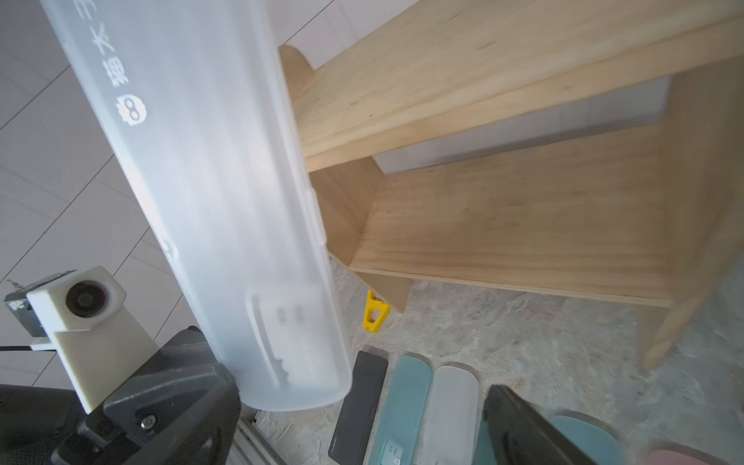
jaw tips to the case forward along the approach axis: 3.8cm
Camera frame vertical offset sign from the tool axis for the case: up
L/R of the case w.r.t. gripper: left
